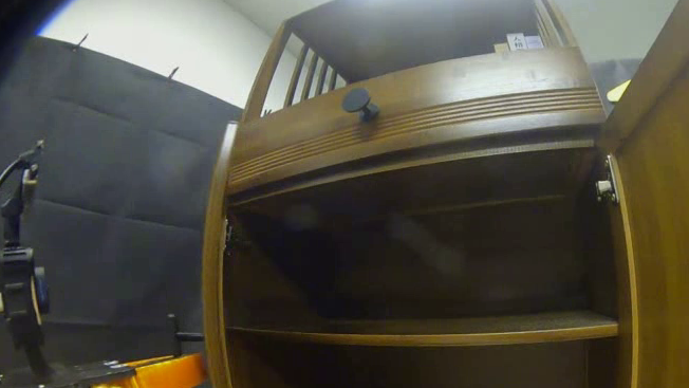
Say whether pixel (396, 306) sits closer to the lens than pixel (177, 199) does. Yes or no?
Yes
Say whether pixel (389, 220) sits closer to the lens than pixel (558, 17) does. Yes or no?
No
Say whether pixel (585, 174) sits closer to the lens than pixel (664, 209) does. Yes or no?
No
